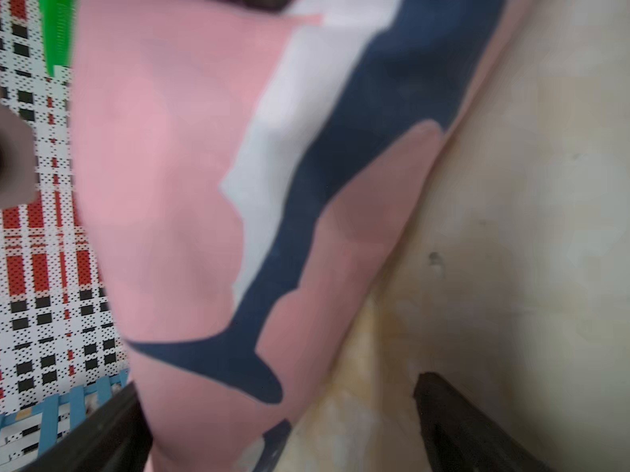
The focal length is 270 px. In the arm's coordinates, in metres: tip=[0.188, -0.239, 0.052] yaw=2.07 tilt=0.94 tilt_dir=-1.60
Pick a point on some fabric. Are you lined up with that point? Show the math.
Fabric: at (261, 130)
Where the gripper would land if lowered vertically: (360, 349)
Offset right in the image ≈ 0.030 m (measured in the arm's xy plane; from this camera angle, the point appears left of the landing spot)
Offset up in the image ≈ 0.071 m
Image right, in the arm's axes = (cos(yaw), sin(yaw)) = (cos(2.07), sin(2.07)) = (-0.479, 0.878)
Image up, in the arm's axes = (-sin(yaw), cos(yaw)) = (-0.878, -0.479)
Move = offset right · image right + offset up · image up = 0.030 · (-0.479, 0.878) + 0.071 · (-0.878, -0.479) = (-0.077, -0.008) m
New position = tip + move = (0.188, -0.239) + (-0.077, -0.008) = (0.111, -0.247) m
Length of the move = √((-0.077)² + (-0.008)²) = 0.077 m
Lined up (within 0.02 m)? 0.077 ≥ 0.02, so no
